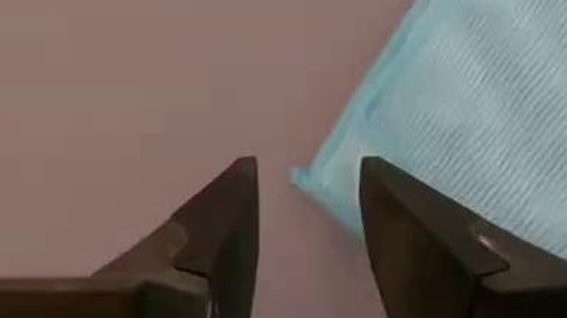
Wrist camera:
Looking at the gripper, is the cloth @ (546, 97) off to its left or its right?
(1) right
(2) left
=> 1
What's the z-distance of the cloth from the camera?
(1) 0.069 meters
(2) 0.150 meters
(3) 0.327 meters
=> 2
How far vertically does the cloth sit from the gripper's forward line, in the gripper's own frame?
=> 0.004 meters up
